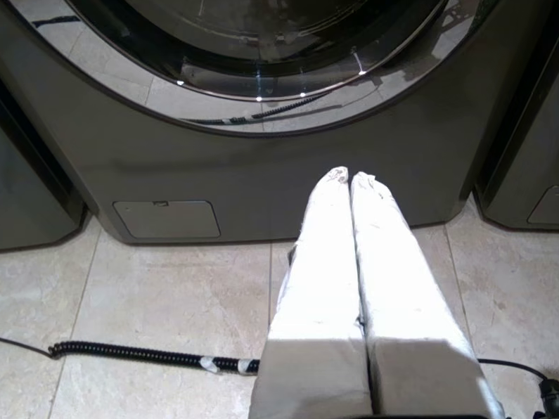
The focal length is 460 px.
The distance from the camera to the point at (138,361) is 74.4 centimetres.
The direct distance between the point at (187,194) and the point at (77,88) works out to 22.7 centimetres.
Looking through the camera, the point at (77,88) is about 56.1 centimetres away.
